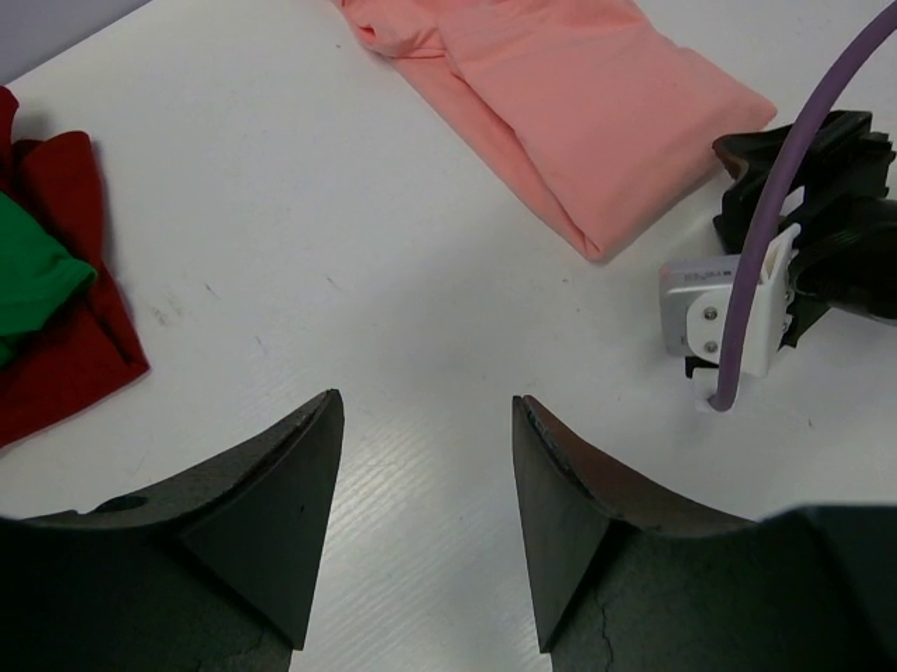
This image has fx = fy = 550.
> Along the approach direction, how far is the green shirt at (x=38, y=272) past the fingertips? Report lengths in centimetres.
16.5 cm
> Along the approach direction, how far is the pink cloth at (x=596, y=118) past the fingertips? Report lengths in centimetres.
29.2 cm
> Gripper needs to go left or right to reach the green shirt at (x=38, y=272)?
Left
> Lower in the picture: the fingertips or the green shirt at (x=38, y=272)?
The fingertips
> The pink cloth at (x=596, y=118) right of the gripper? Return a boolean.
True
